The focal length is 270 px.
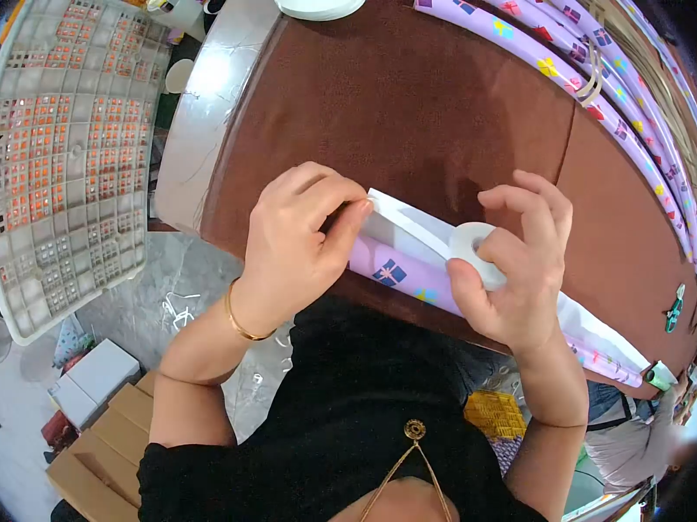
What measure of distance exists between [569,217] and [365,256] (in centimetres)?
16.2

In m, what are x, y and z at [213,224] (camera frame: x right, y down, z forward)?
(-0.131, -0.036, 0.236)

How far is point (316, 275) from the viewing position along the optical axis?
0.565 feet

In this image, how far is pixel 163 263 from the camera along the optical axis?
1.13m

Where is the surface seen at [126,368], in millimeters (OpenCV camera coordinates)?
(-1601, 793, 1315)

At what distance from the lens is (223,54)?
181 millimetres

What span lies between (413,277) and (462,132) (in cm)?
13.3

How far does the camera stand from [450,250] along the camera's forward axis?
0.19 metres

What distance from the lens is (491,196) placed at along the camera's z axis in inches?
6.57

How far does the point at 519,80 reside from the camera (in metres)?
0.17

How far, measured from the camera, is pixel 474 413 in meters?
1.01

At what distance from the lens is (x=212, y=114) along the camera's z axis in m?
0.20

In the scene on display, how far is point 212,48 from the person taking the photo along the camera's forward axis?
0.584 ft

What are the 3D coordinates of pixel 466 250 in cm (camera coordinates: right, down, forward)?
(8.7, -0.7, 18.5)

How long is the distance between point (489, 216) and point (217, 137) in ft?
0.85

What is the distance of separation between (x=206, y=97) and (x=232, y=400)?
1562mm
